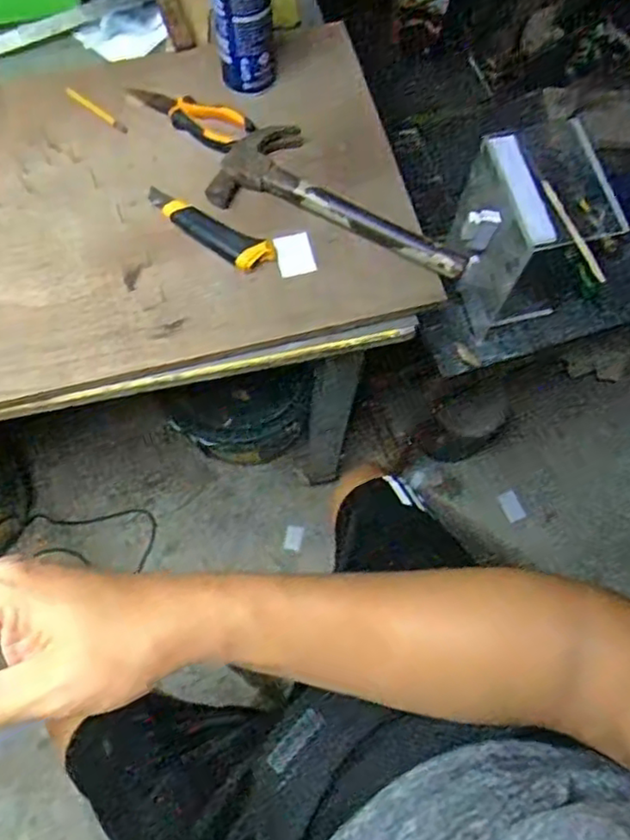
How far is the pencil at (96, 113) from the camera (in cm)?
78.5
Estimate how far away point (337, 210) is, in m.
0.72
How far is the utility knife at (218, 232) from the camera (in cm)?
72.5
